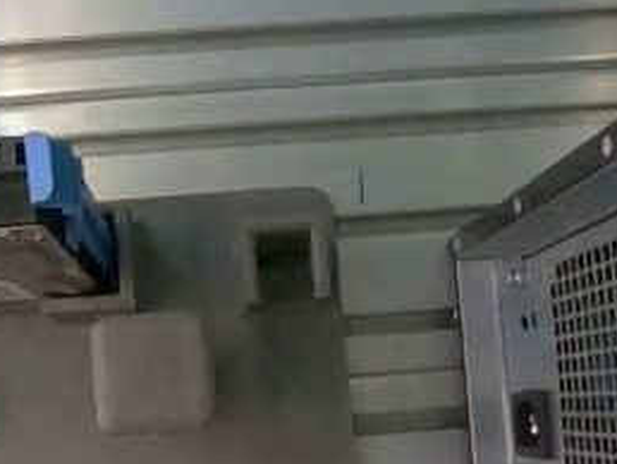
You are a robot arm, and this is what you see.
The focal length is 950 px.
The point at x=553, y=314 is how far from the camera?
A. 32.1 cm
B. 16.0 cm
A
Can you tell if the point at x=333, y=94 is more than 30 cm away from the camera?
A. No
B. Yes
B
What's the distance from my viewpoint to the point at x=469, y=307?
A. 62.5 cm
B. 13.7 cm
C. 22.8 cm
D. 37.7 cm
D
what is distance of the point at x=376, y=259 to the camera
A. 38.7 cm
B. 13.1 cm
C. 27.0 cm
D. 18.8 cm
A
